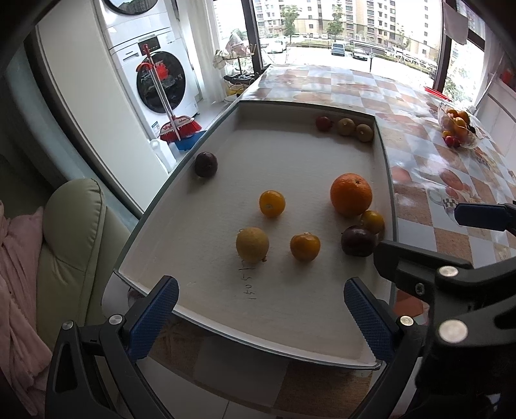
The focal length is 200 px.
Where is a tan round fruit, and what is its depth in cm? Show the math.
Pixel: (252, 244)
Edges: (252, 227), (252, 262)
Size in pixels = 262 - 227 = 35 px
Actual size ~ 2.7 cm
Distance from the camera = focal length * actual size / size in pixels = 200 * 2.7 / 35 = 15.4 cm
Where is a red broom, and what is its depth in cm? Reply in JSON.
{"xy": [181, 126], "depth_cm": 109.3}
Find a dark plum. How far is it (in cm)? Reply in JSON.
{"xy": [359, 240], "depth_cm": 13.7}
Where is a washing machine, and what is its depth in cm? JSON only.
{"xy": [175, 82], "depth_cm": 113.7}
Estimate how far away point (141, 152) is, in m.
0.786
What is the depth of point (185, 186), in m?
0.206
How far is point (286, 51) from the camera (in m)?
2.077
